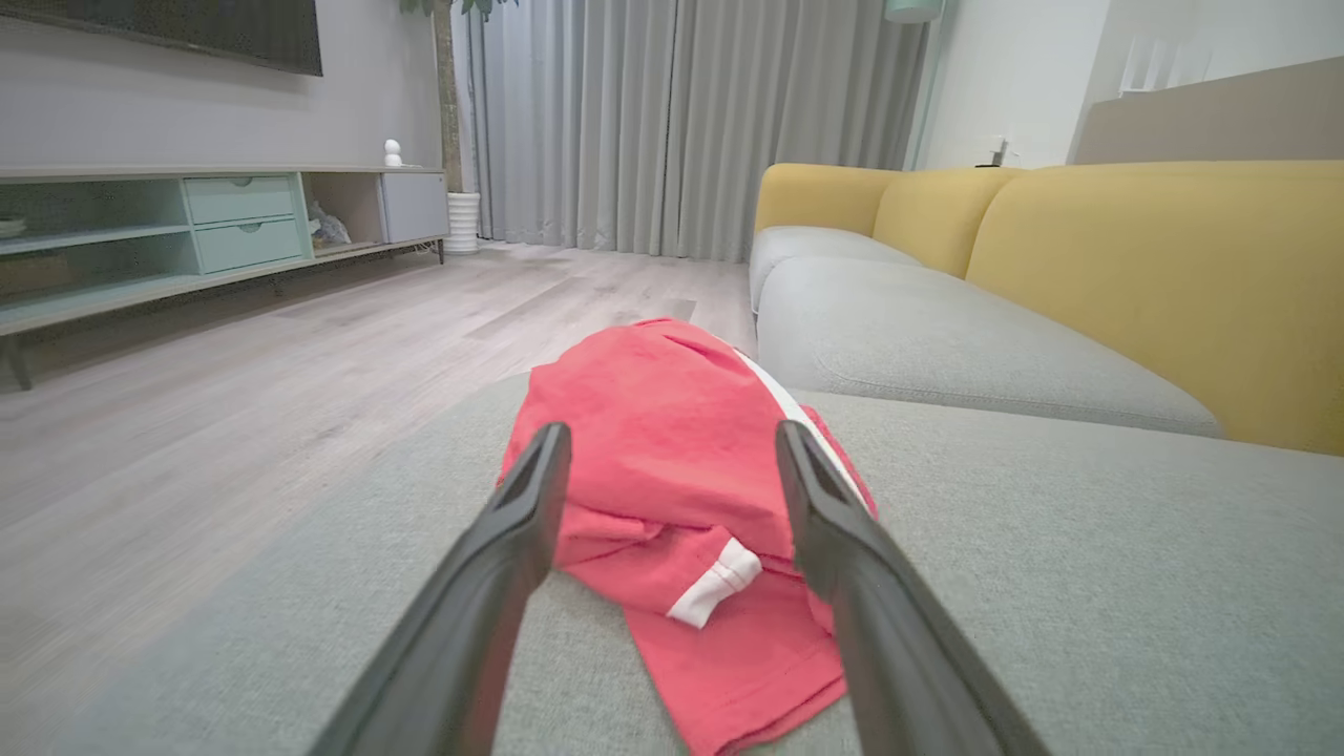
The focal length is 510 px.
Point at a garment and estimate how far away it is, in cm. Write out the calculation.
Pixel: (673, 450)
Edge pixels: (581, 341), (837, 699)
Apparent size = √((837 - 581)² + (699 - 341)²) = 440 px
Actual size ≈ 22.2 cm
Depth = focal length × actual size / apparent size = 510 × 22.2 / 440 = 25.7 cm
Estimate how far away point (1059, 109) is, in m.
1.65
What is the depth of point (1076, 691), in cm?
20.5
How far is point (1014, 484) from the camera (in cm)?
33.9
